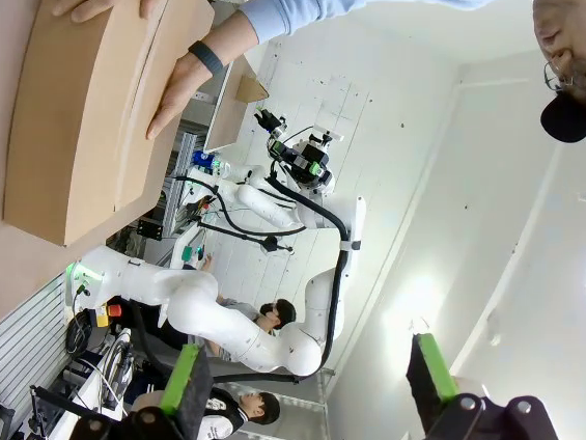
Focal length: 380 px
**Point (415, 219) and point (534, 161): which is further from the camera?**
Point (415, 219).

**Of point (408, 353) and point (22, 382), which one is farther from the camera?**
Point (408, 353).

**Please give distance of point (12, 357) from point (415, 219).**
About 10.2ft.

**does point (12, 357) sit further than 1.1ft away from the lens**
Yes.

**Compute the norm of the vector from point (408, 353) to point (72, 106).**
About 9.1ft.

**Point (72, 106) — depth?**
About 1.1ft.

